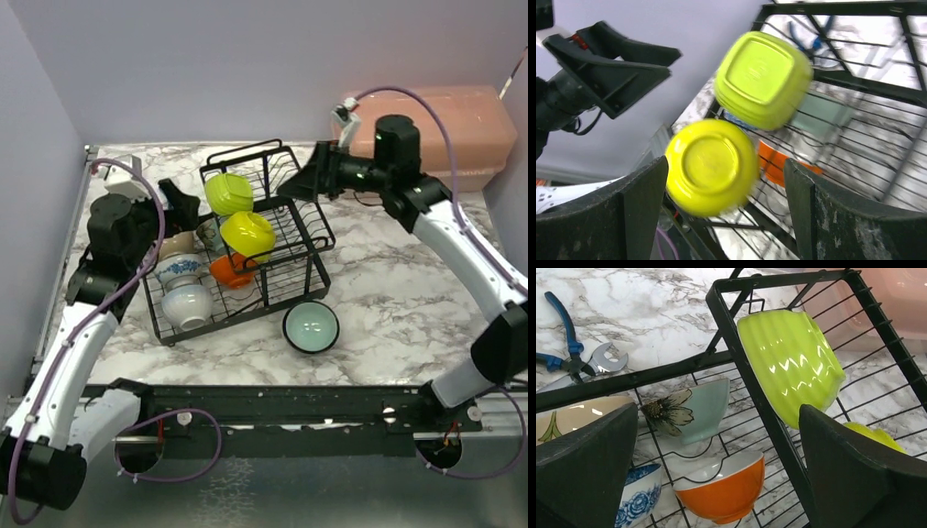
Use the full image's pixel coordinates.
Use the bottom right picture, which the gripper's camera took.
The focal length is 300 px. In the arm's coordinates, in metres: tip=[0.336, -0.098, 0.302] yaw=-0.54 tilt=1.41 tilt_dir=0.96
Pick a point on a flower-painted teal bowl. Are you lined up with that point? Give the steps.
Flower-painted teal bowl: pixel (695, 407)
Where the gripper would land, going straight down: (651, 473)
Offset right in the image ≈ 0.039 m
Offset up in the image ≈ 0.076 m
Image right, in the arm's axes = (cos(yaw), sin(yaw)) = (cos(-0.54), sin(-0.54)) = (0.858, -0.514)
Image up, in the arm's axes = (-sin(yaw), cos(yaw)) = (0.514, 0.858)
Move = offset right * image right + offset up * image up = 0.039 * (0.858, -0.514) + 0.076 * (0.514, 0.858) = (0.073, 0.045) m
New position = tip + move = (0.336, -0.098) + (0.073, 0.045) = (0.409, -0.053) m
Distance to move = sqrt(0.073^2 + 0.045^2) = 0.086 m
Lined up (within 0.02 m)? 0.086 >= 0.02, so no
